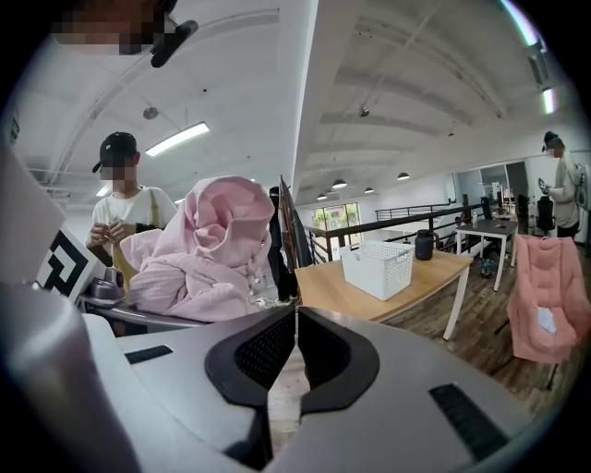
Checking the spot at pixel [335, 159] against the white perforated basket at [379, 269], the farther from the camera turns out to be the spot at pixel [335, 159].
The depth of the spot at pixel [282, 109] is two hundred forty-three centimetres.
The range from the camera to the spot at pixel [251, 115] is two hundred forty-three centimetres.
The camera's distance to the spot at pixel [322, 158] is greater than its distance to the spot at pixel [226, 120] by two hundred sixty-nine centimetres.
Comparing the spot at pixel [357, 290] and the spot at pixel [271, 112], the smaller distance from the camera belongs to the spot at pixel [357, 290].
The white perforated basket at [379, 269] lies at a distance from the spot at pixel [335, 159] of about five hundred ninety-five centimetres.
